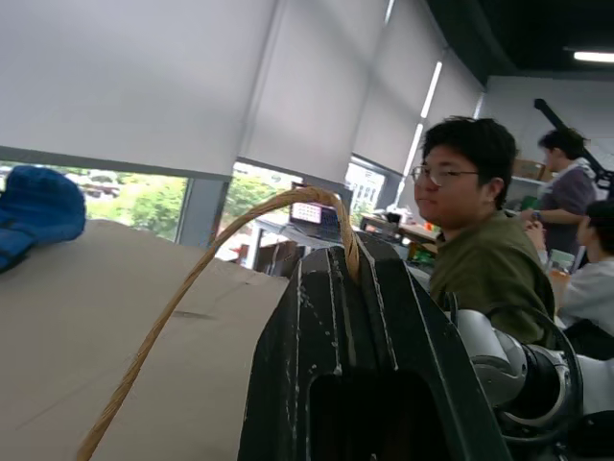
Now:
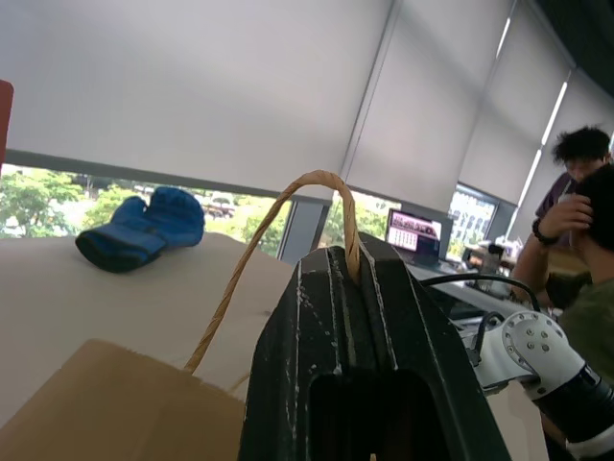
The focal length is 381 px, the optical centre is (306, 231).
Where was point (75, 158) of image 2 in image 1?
out of view
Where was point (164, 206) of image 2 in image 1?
[28, 192]
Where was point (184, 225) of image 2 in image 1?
[58, 214]
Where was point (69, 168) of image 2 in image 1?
out of view
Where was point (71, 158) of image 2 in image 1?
out of view
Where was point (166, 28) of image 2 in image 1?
out of view
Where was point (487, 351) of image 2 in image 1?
hidden
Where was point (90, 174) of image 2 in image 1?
out of view
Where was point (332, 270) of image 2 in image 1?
on the gripper
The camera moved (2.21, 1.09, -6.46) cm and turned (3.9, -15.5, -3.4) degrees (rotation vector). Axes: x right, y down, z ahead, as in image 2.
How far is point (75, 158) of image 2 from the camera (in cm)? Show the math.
Same point in image 1: out of view, so can't triangulate
Estimated depth ≈ 79.9 cm
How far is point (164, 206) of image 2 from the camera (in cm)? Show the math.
Same point in image 1: (28, 192)
Lens distortion: small
Without the rotation = (28, 192) rotated by (-3.9, 15.5, 3.4) degrees = (165, 210)
Parallax in y = 210 - 206 = 4 px, too small to triangulate
Estimated depth ≈ 74.6 cm
